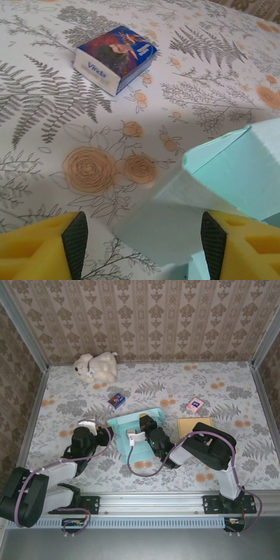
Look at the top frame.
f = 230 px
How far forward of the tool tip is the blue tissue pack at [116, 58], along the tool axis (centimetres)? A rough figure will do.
16 cm along the approach axis.
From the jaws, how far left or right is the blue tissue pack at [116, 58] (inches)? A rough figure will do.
Roughly 1 in left.
